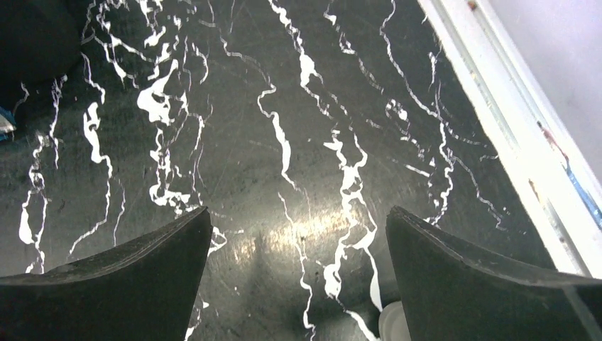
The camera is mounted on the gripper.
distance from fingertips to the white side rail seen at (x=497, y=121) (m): 0.182
